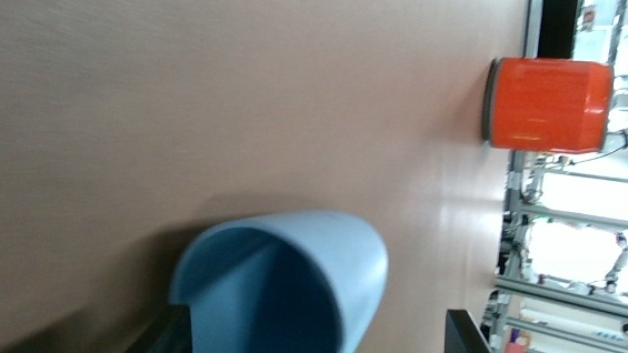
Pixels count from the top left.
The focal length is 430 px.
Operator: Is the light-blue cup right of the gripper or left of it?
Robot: left
